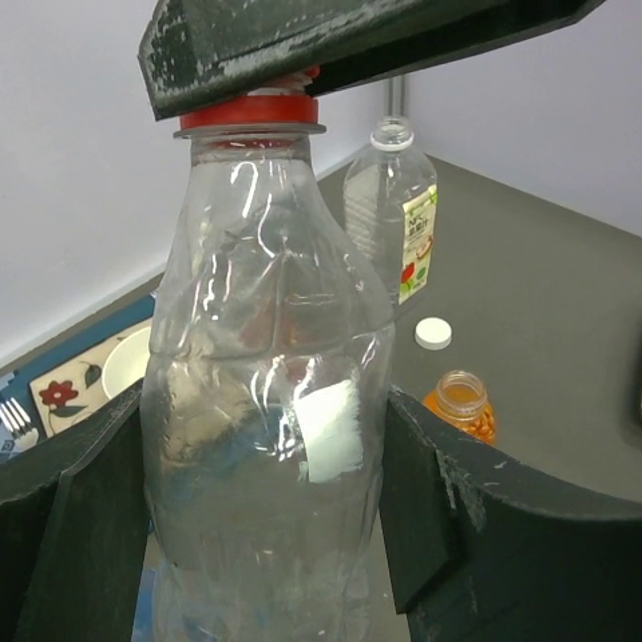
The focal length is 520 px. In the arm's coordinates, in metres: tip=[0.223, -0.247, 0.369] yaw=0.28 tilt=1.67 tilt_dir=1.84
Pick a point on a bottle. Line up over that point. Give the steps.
Bottle: pixel (262, 408)
Spot straight below the gripper: (265, 389)
Gap right in the image ≈ 0.005 m
Gap up in the image ≈ -0.034 m
Image right, in the arm's axes = (cos(yaw), sin(yaw)) = (cos(0.28), sin(0.28)) = (0.961, 0.276)
Image up, in the arm's axes = (-sin(yaw), cos(yaw)) = (-0.276, 0.961)
Move = gap right * image right + gap up * image up = 0.005 * (0.961, 0.276) + (-0.034) * (-0.276, 0.961) = (0.014, -0.031) m
Goal = tip + move = (0.223, -0.247) + (0.014, -0.031) = (0.237, -0.278) m
Length of the move = sqrt(0.014^2 + (-0.031)^2) = 0.034 m
Lined up before moving (within 0.02 m)? 0.034 >= 0.02, so no
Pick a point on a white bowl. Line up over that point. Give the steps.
White bowl: pixel (126, 364)
Spot straight below the gripper: (265, 389)
Gap right in the image ≈ -0.201 m
Gap up in the image ≈ 0.282 m
Image right, in the arm's axes = (cos(yaw), sin(yaw)) = (cos(0.28), sin(0.28)) = (0.961, 0.276)
Image up, in the arm's axes = (-sin(yaw), cos(yaw)) = (-0.276, 0.961)
Move = gap right * image right + gap up * image up = -0.201 * (0.961, 0.276) + 0.282 * (-0.276, 0.961) = (-0.271, 0.216) m
Goal = tip + move = (0.223, -0.247) + (-0.271, 0.216) = (-0.048, -0.031) m
Length of the move = sqrt((-0.271)^2 + 0.216^2) = 0.347 m
Lined up before moving (within 0.02 m)? 0.347 >= 0.02, so no
